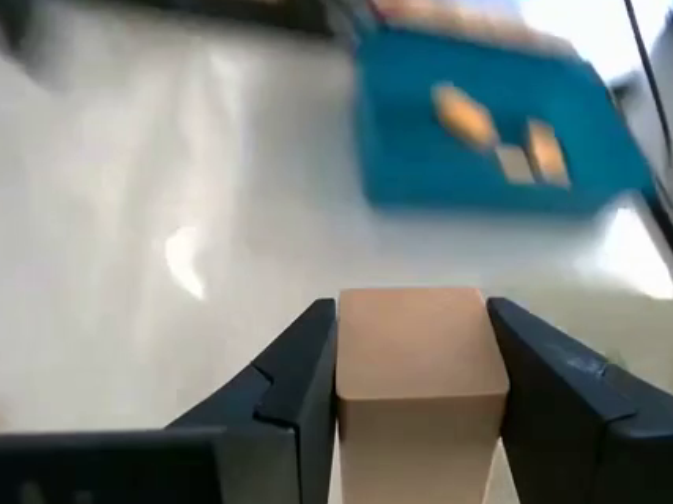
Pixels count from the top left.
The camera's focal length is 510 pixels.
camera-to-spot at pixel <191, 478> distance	4 centimetres
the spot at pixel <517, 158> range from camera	50 centimetres
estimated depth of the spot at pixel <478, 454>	9 centimetres
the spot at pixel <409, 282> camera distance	38 centimetres
